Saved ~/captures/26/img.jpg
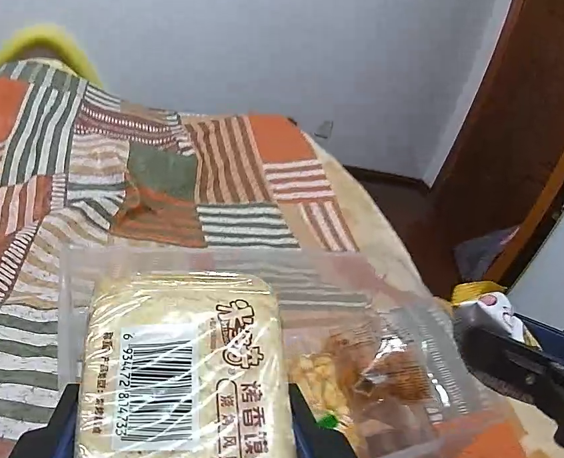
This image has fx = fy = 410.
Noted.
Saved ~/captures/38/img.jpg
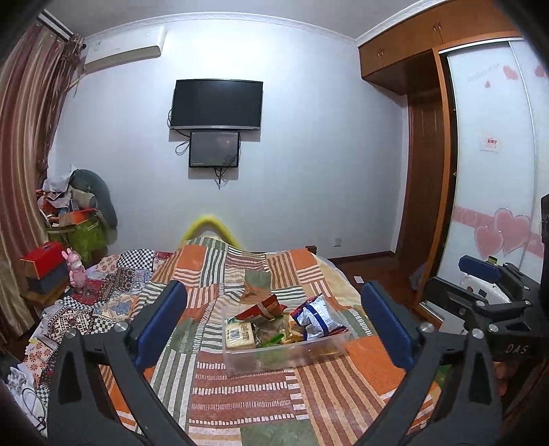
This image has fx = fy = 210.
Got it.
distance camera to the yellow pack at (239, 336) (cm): 35.1
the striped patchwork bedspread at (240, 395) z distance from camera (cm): 27.3
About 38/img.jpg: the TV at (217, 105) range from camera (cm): 143.6
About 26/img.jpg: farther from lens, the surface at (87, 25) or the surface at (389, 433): surface at (87, 25)
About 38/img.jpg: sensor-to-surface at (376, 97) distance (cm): 182.8
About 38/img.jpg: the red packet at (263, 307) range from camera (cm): 39.9
